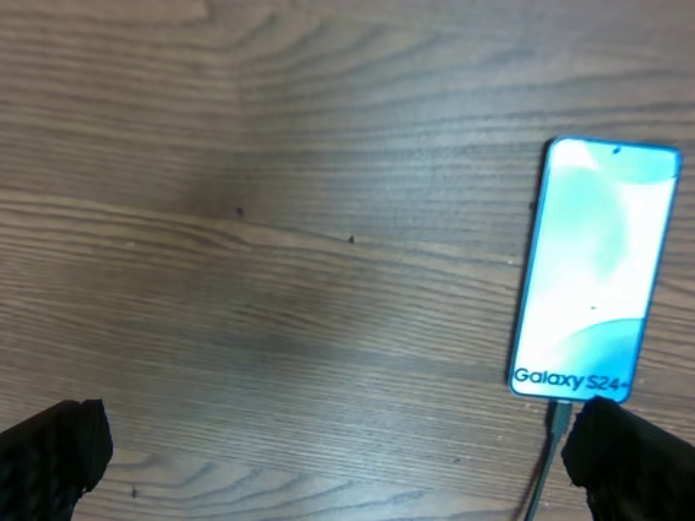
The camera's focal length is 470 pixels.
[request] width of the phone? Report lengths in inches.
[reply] 3.0
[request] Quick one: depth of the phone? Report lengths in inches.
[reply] 10.5
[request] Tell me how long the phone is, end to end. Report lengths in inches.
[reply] 6.1
